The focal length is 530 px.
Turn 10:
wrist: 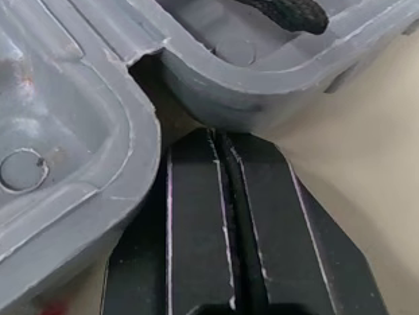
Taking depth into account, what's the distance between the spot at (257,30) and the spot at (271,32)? 0.003 metres
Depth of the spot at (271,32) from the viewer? Its depth is about 0.100 metres.
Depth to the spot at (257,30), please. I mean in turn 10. Estimated at 0.100 metres.
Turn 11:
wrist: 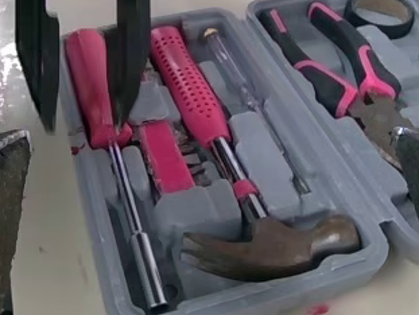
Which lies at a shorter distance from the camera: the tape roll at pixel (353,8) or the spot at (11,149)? The spot at (11,149) is the nearer one.
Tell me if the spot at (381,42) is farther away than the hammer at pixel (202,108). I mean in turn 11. yes
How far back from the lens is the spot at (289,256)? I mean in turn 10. Estimated at 0.065 metres.
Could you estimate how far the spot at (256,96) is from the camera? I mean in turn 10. Approximately 0.080 metres.
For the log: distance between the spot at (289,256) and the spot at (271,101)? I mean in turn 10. Around 0.027 metres.
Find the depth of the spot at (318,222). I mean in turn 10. The spot at (318,222) sits about 0.073 metres away.
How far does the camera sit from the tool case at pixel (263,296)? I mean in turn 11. Looks like 0.214 metres.
